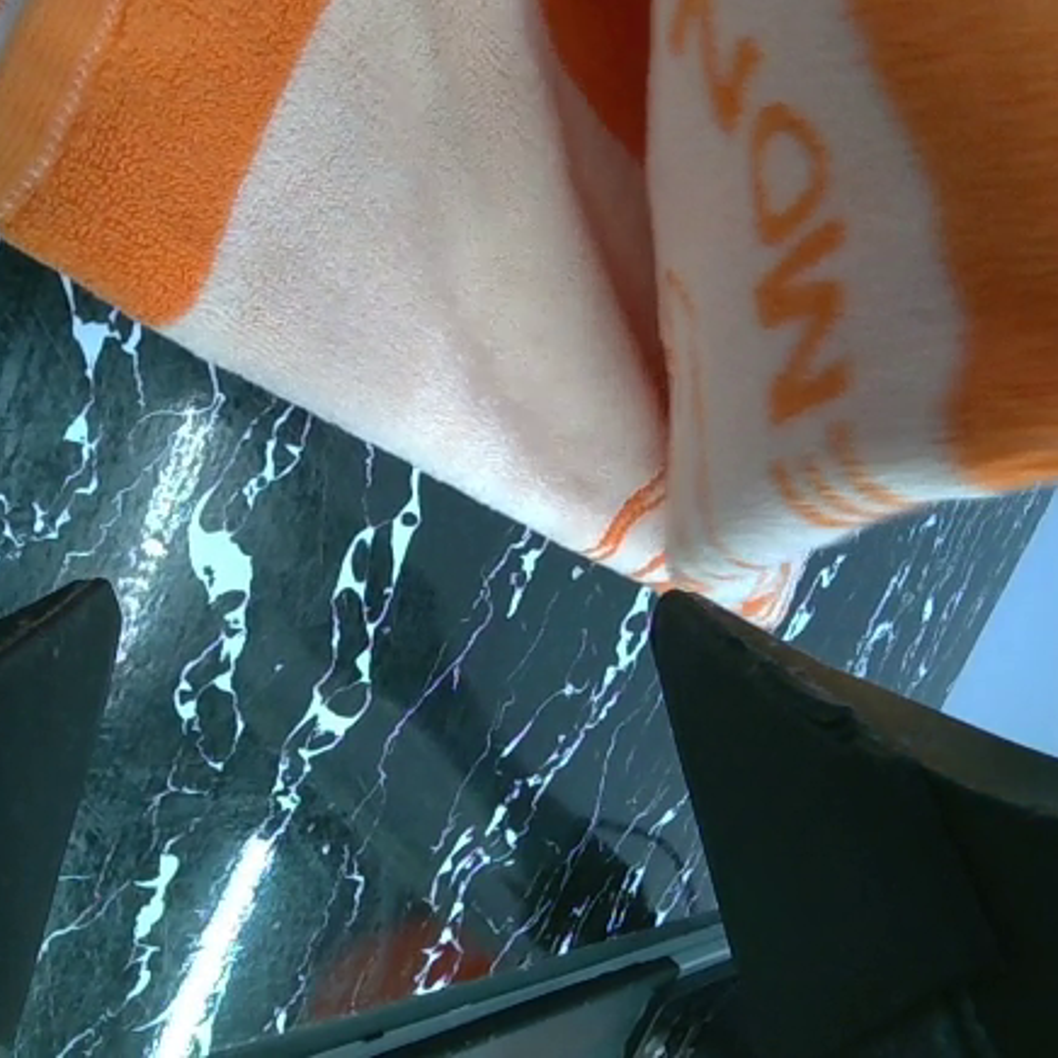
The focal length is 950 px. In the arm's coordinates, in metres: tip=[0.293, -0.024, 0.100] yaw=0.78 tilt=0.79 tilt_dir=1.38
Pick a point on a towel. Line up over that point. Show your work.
Towel: pixel (556, 110)
Spot straight below the gripper: (124, 429)
Error right in the picture ≈ 0.111 m
Error up in the picture ≈ 0.064 m
Picture right, in the arm's axes = (cos(yaw), sin(yaw)) = (cos(0.78), sin(0.78)) = (0.711, 0.703)
Picture up, in the arm's axes = (-sin(yaw), cos(yaw)) = (-0.703, 0.711)
Move = error right · picture right + error up · picture up = 0.111 · (0.711, 0.703) + 0.064 · (-0.703, 0.711) = (0.034, 0.124) m
New position = tip + move = (0.293, -0.024) + (0.034, 0.124) = (0.327, 0.100) m
Length of the move = √(0.034² + 0.124²) = 0.129 m
Lined up to begin with (within 0.02 m)? 0.129 ≥ 0.02, so no
